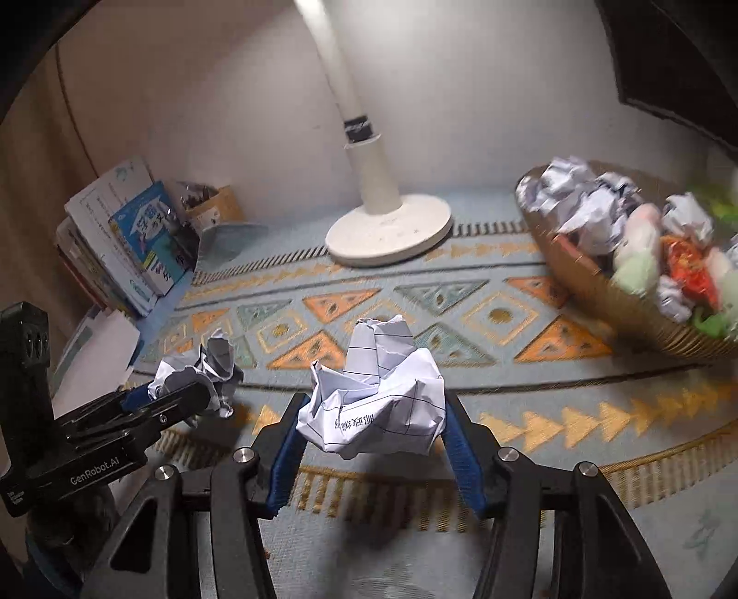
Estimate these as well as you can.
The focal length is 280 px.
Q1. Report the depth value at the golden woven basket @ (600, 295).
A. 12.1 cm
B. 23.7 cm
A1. A

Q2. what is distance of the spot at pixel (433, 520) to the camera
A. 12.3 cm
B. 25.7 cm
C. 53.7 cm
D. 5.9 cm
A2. A

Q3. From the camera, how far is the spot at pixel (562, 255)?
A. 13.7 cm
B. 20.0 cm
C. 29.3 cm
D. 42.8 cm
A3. A

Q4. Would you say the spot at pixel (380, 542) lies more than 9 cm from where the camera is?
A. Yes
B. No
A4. A

